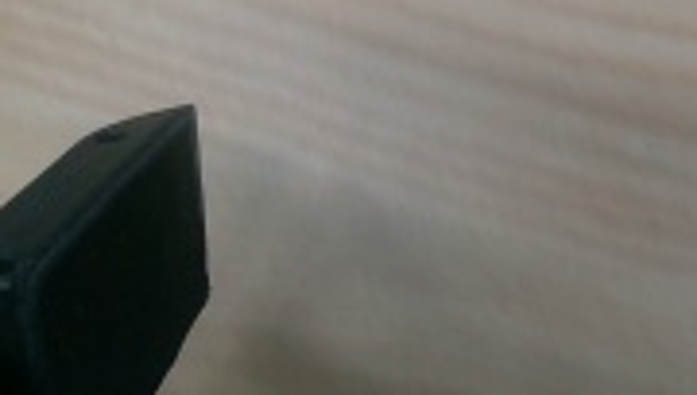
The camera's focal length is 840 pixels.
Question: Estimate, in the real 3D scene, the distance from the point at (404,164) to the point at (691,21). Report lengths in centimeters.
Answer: about 4.8 centimeters

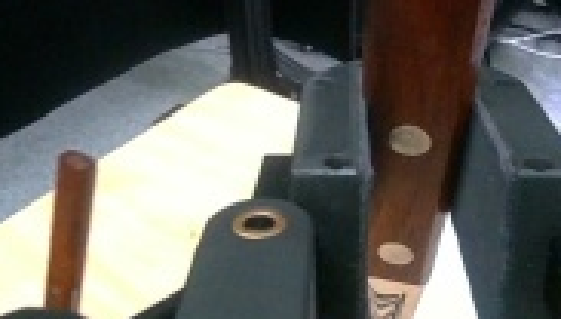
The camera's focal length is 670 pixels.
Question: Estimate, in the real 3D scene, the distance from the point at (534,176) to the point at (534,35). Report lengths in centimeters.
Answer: about 217.5 centimeters

